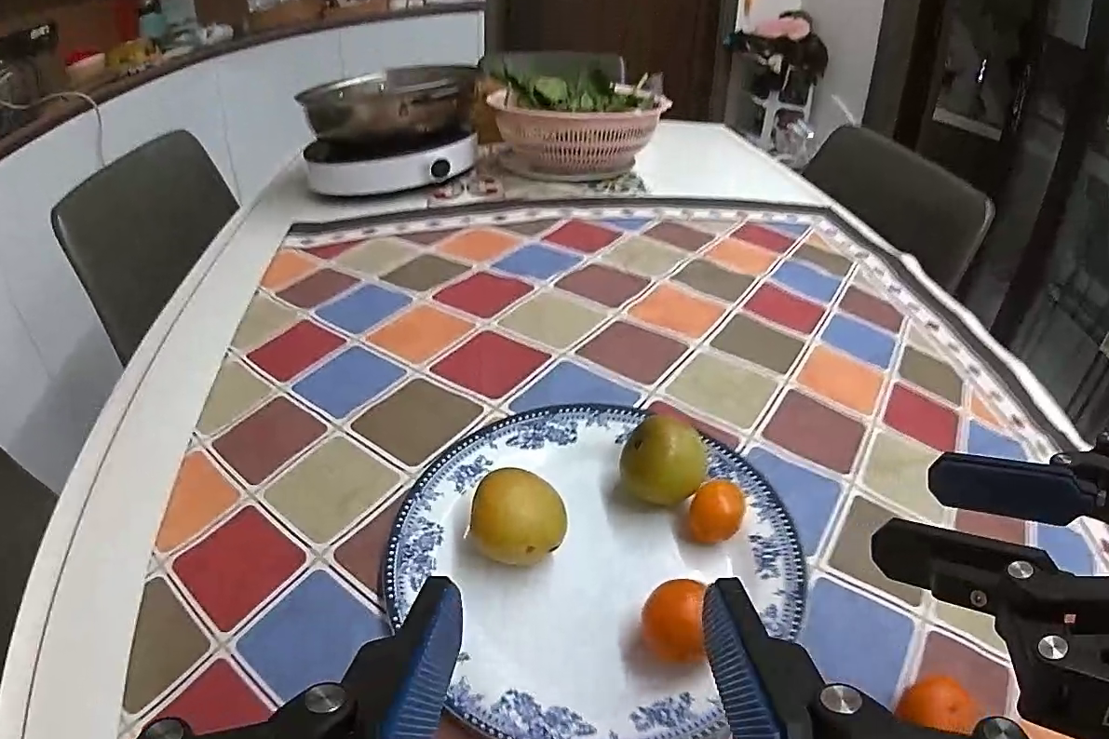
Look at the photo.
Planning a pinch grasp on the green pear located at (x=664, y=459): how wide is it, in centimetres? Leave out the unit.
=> 4.8
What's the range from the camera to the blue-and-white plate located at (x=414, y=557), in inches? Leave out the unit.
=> 11.0
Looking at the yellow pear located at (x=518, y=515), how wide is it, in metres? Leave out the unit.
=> 0.048
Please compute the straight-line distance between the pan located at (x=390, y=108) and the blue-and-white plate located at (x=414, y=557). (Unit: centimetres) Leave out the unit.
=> 57.2
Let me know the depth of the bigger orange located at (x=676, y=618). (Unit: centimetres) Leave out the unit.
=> 23.9
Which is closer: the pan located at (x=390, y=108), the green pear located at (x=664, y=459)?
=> green pear
